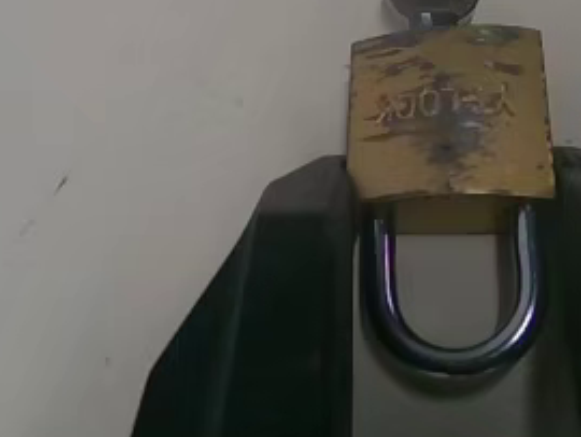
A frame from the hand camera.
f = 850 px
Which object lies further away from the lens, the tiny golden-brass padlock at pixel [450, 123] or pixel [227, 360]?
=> The tiny golden-brass padlock at pixel [450, 123] is the more distant one.
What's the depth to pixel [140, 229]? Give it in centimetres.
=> About 11.0 cm.
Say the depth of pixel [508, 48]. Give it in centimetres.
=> It's roughly 9.5 cm from the lens.
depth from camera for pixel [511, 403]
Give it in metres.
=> It's 0.094 m away.
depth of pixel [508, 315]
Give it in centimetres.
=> Close to 9.7 cm.
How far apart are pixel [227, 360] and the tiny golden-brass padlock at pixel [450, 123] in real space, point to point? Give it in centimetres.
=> Just about 3.9 cm.
